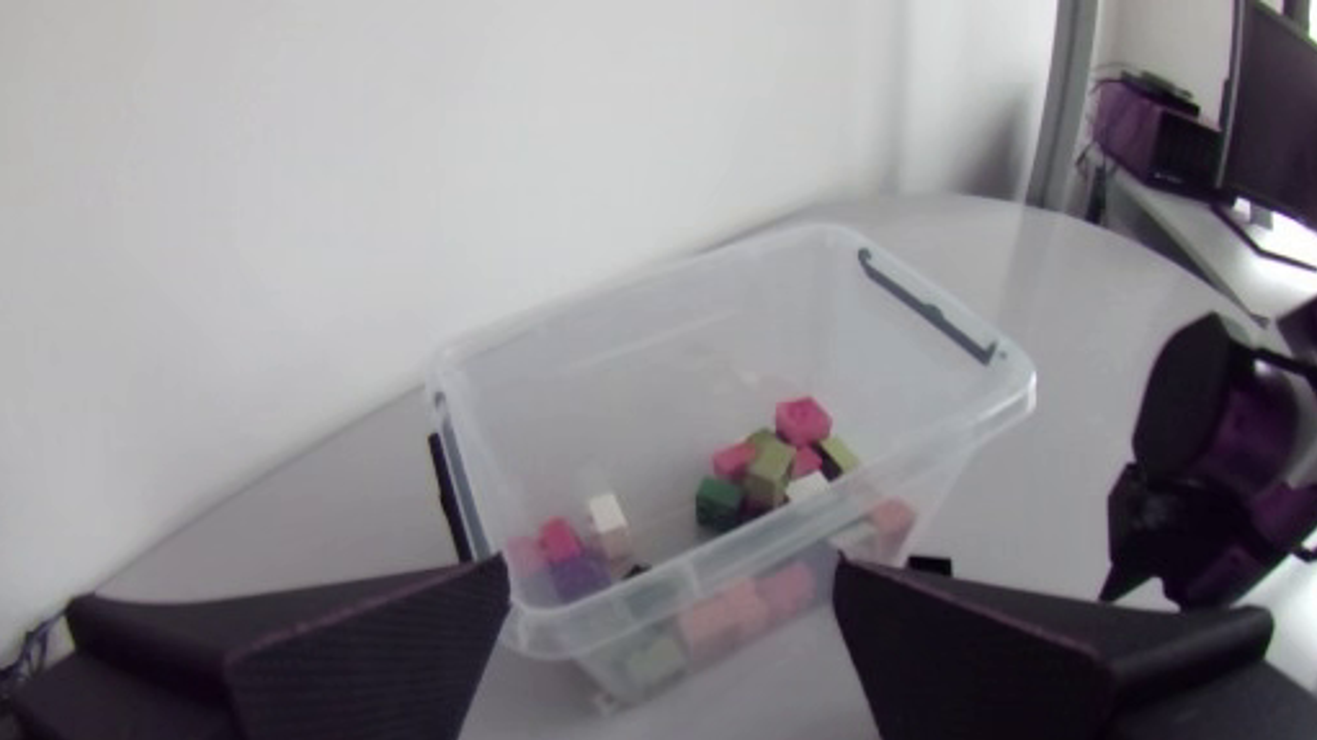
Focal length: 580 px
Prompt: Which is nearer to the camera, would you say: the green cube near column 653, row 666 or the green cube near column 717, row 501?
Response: The green cube near column 653, row 666

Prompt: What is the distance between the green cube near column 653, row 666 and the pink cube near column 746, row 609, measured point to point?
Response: About 6.0 cm

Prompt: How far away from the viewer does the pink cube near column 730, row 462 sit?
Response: About 42.0 cm

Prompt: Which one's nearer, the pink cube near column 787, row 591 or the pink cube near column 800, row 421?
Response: The pink cube near column 787, row 591

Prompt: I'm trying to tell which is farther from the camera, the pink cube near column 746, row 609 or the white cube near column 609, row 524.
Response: The white cube

